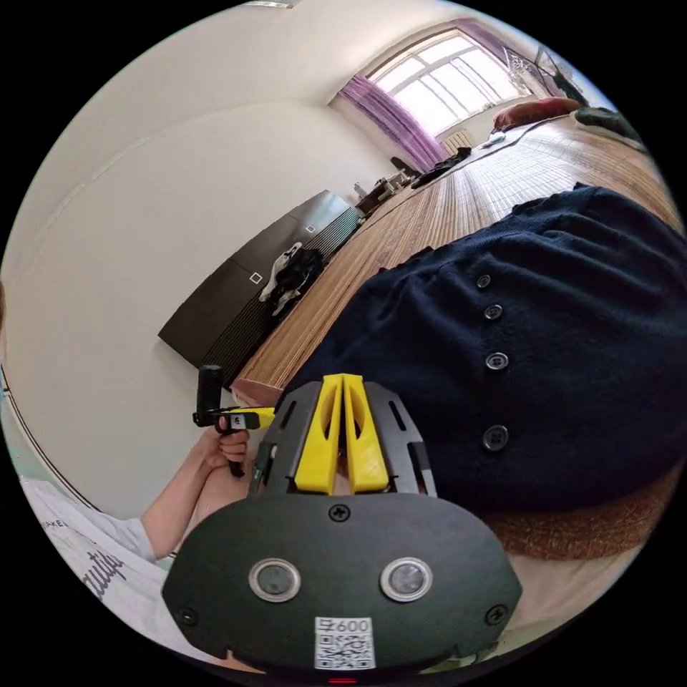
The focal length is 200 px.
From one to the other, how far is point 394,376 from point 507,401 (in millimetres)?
105

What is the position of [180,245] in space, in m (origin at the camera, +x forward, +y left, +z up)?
(1.159, 1.306, 0.852)

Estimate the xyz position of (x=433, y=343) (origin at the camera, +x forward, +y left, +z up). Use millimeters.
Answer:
(180, -86, 8)

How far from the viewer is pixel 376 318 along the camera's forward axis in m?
0.288

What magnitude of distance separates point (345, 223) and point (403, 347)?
2340mm

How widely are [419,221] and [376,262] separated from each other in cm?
20.2

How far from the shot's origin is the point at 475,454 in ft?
0.324

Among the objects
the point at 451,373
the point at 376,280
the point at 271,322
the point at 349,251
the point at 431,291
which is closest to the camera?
the point at 451,373

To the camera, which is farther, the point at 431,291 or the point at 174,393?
the point at 174,393

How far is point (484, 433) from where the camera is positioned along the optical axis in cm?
10.2

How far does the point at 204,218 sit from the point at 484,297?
2.050 m

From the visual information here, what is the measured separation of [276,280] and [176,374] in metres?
0.981

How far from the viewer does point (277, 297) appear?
1227 mm

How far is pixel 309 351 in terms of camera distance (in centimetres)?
47.8

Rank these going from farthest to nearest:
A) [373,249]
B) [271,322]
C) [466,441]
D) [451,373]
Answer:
[271,322] > [373,249] > [451,373] > [466,441]

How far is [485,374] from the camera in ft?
0.402

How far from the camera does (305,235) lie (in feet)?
5.770

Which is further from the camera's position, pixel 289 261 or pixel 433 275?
pixel 289 261

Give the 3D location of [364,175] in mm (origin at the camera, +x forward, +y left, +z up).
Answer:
(2430, -339, 2771)

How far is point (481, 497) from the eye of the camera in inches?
3.25

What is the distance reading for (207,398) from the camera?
1.049ft

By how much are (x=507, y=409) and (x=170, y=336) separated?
166.4 cm

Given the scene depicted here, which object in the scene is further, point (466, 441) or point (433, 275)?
point (433, 275)
